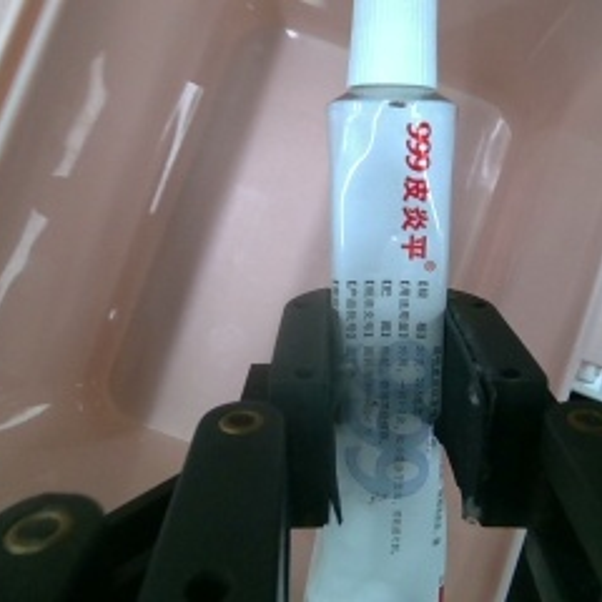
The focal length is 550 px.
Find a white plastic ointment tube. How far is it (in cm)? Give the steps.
Location: (380, 553)
Edges: (335, 299), (446, 304)
Size in the image = sqrt((446 - 335)**2 + (304 - 299)**2) = 111 px
Physical size ~ 1.9 cm
Distance = focal length * physical size / size in the image = 550 * 1.9 / 111 = 9.4 cm
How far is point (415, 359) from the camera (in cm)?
9.6
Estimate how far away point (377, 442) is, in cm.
9.7
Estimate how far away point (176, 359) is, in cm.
25.7
